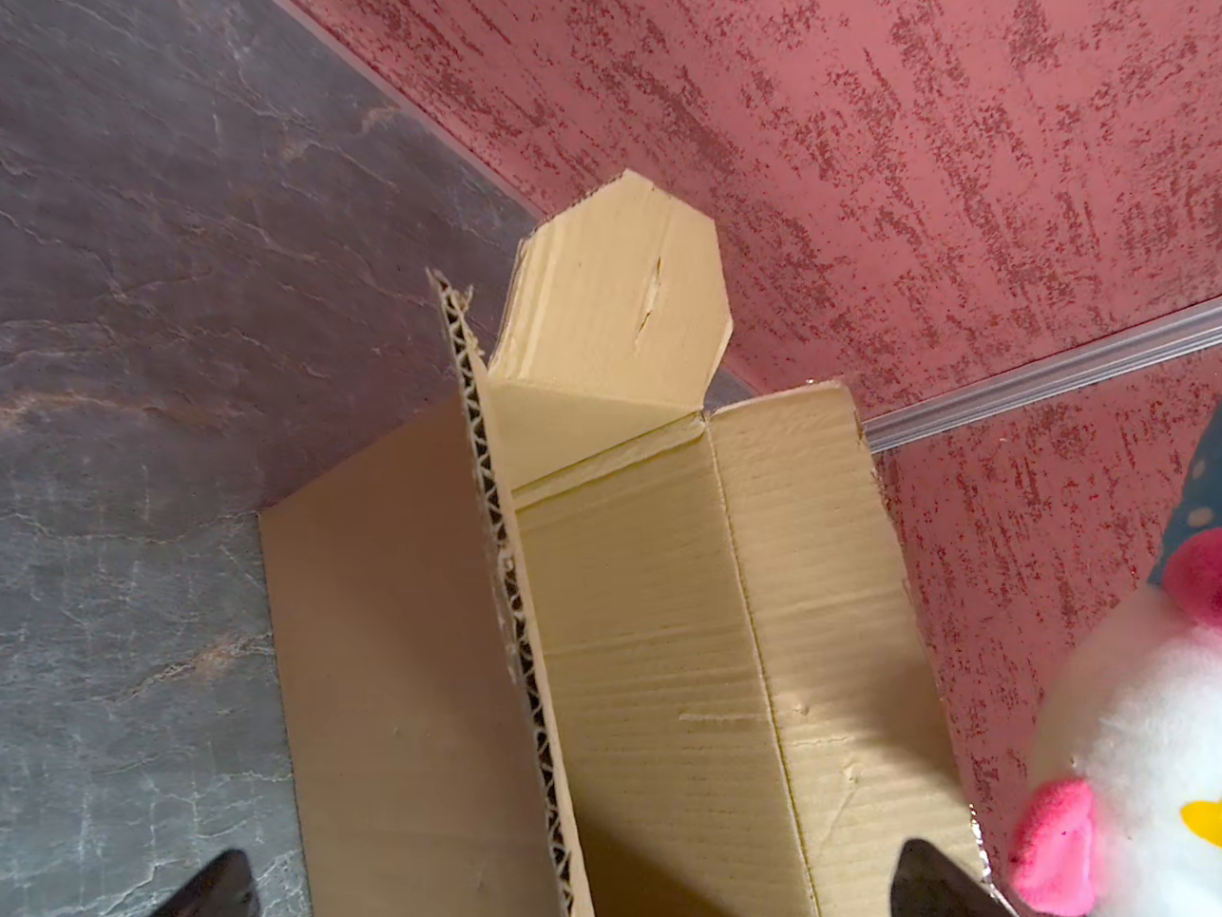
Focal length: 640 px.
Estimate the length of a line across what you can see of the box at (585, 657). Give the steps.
True span ≈ 26.5 cm
Opposite edges: (284, 704), (911, 607)
Span in the image = √((911 − 284)² + (704 − 607)²) = 634 px
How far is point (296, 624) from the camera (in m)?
0.27
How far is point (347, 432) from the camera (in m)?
0.34
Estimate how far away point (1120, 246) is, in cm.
57.8
